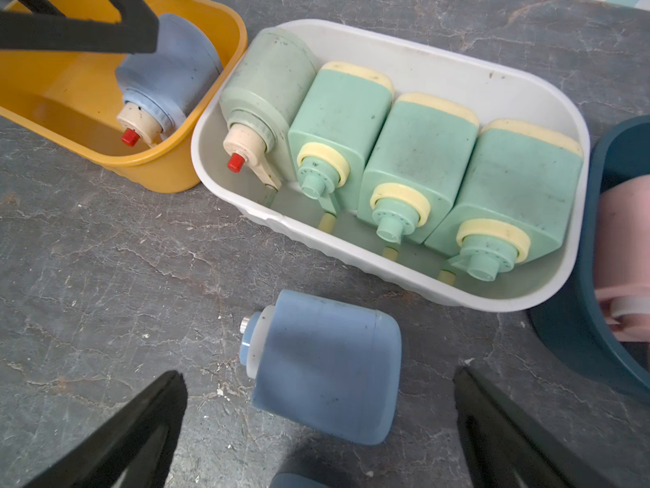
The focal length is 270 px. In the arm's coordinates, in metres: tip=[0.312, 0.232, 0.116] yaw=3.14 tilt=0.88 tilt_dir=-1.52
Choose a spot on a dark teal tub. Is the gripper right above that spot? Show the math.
Dark teal tub: at (629, 131)
Spot straight below the gripper: (321, 386)
Gap right in the picture ≈ 0.202 m
Gap up in the picture ≈ 0.140 m
Picture right, in the arm's axes = (cos(yaw), sin(yaw)) = (cos(3.14), sin(3.14)) = (-1.000, 0.002)
Picture up, in the arm's axes = (-sin(yaw), cos(yaw)) = (-0.002, -1.000)
Move = gap right * picture right + gap up * picture up = 0.202 * (-1.000, 0.002) + 0.140 * (-0.002, -1.000) = (-0.202, -0.140) m
Goal = tip + move = (0.312, 0.232) + (-0.202, -0.140) = (0.110, 0.092) m
Length of the move = sqrt((-0.202)^2 + (-0.140)^2) = 0.246 m
Lined up (within 0.02 m)? 0.246 >= 0.02, so no
